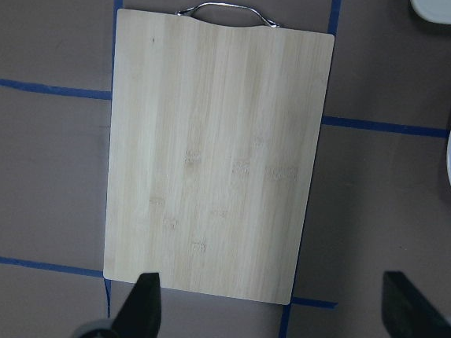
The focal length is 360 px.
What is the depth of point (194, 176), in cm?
43.9
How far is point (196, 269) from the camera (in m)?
0.46
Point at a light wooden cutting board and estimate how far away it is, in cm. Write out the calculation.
Position in the image: (217, 105)
Edge pixels: (191, 291), (225, 26)
Size in the image = sqrt((225 - 191)**2 + (291 - 26)**2) = 267 px
Actual size ~ 32.6 cm
Depth = focal length * actual size / size in the image = 360 * 32.6 / 267 = 44.0 cm
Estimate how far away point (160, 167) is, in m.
0.44
